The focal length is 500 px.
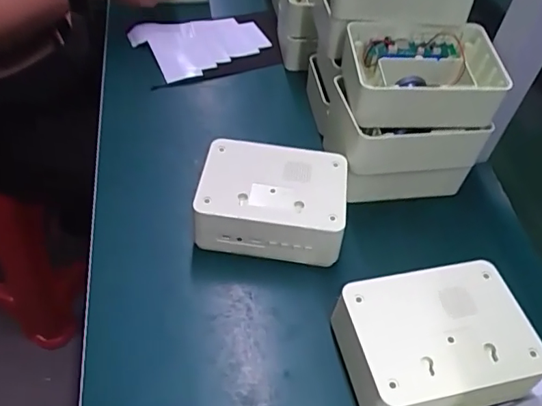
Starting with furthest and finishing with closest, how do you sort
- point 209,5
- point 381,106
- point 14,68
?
point 209,5 → point 14,68 → point 381,106

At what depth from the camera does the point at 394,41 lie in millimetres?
526

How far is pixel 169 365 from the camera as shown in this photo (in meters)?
0.418

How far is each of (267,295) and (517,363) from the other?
0.696 feet

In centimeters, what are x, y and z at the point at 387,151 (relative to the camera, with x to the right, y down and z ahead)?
(11.3, -5.0, 48.6)

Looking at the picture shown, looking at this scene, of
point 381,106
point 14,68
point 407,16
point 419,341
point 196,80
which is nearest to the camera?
point 419,341

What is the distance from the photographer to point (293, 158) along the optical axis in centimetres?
50.0

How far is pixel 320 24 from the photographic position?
60.9cm

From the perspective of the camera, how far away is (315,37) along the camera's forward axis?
0.634 m

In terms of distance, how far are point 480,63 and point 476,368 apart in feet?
0.990

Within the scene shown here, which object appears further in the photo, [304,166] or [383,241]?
[383,241]

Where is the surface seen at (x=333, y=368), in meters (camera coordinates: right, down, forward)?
(0.053, 0.139, 0.422)

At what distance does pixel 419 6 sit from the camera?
50.1 centimetres

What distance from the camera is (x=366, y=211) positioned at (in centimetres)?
54.6

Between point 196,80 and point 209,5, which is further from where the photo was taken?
point 209,5

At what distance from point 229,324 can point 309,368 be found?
0.078m

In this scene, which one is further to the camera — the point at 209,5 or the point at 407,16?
the point at 209,5

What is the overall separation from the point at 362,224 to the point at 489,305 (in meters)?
0.175

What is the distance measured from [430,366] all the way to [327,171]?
0.669 feet

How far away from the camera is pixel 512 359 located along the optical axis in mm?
374

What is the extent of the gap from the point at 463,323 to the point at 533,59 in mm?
265

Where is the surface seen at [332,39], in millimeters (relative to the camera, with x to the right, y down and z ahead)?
(65, -172, 526)

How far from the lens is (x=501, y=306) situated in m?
0.403
